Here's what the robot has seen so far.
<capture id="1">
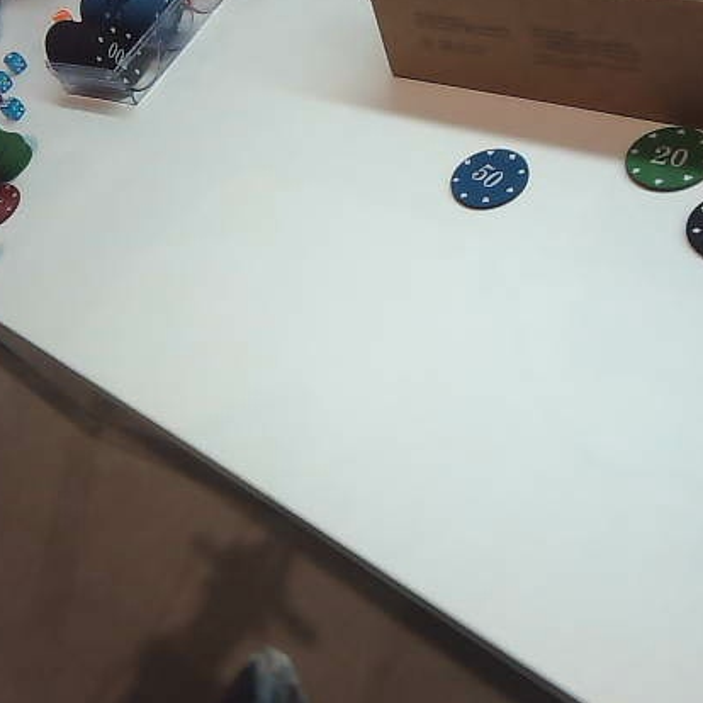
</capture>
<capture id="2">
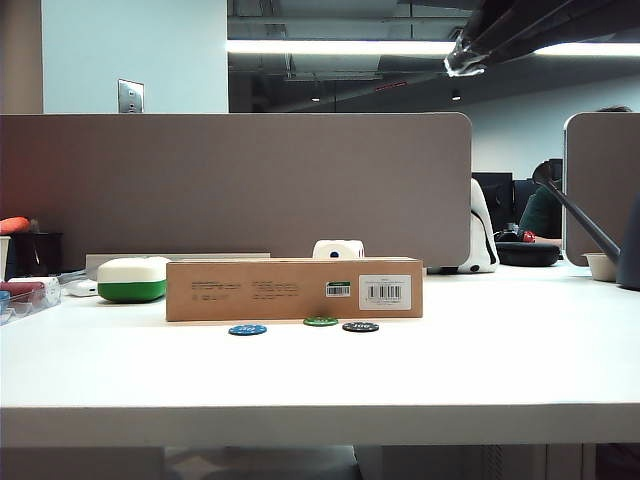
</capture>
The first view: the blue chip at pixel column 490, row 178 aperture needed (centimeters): 4
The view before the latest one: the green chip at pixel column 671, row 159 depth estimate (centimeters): 36
